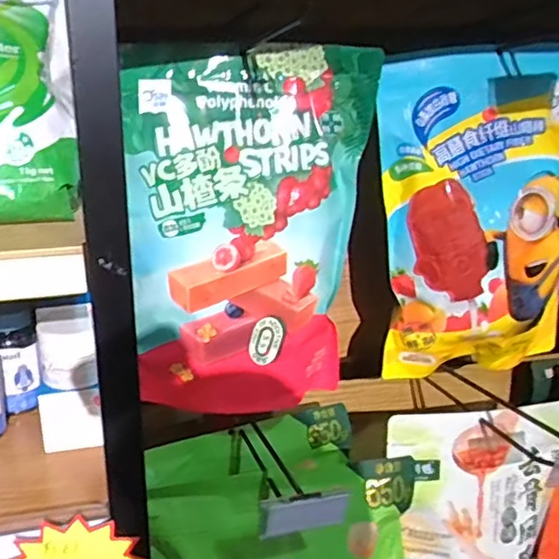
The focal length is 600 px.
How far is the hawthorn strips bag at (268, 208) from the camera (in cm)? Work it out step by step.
Opposite edges: (250, 51), (250, 413)
True size ~ 37.8 cm
Size in the image = 413 - 51 = 362 px
Depth = focal length * true size / size in the image = 600 * 37.8 / 362 = 62.7 cm
